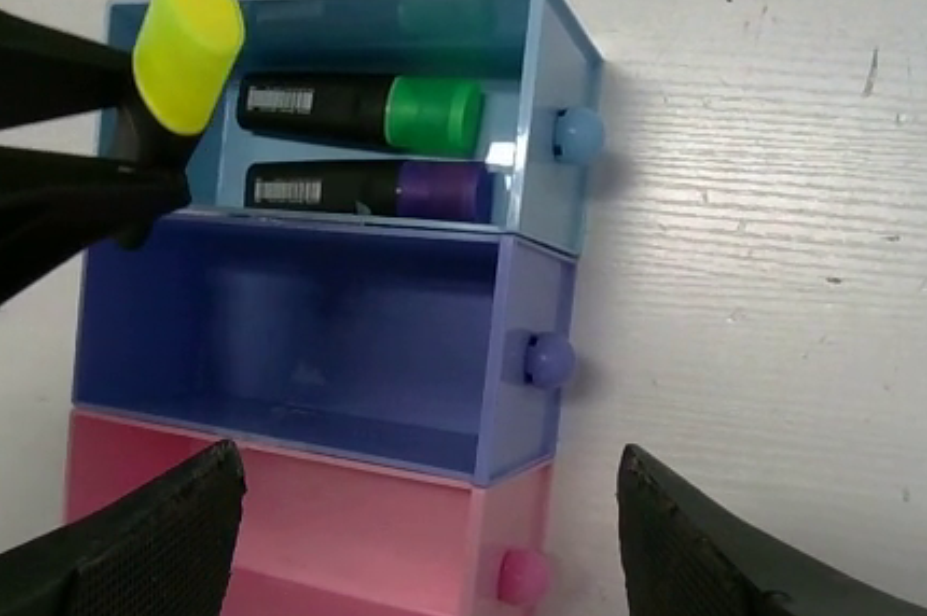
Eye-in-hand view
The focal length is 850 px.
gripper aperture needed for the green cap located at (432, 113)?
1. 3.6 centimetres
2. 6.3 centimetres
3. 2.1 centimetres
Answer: 1
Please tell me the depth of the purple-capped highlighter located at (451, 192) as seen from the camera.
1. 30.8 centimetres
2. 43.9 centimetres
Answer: 1
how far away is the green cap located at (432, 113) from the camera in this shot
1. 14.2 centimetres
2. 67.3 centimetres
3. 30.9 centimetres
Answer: 3
